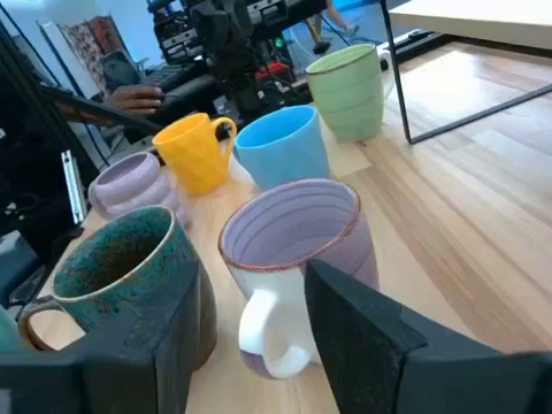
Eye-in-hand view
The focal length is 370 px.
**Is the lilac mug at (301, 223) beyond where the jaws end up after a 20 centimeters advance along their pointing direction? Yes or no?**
no

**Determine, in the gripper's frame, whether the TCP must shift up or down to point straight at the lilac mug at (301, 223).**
down

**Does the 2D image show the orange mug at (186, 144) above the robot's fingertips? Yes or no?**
yes

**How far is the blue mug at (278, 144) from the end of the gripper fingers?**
25.4 centimeters

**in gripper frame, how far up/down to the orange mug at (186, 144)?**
down by 4.1 centimeters

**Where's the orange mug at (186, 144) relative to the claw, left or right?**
left

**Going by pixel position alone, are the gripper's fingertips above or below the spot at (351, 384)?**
above

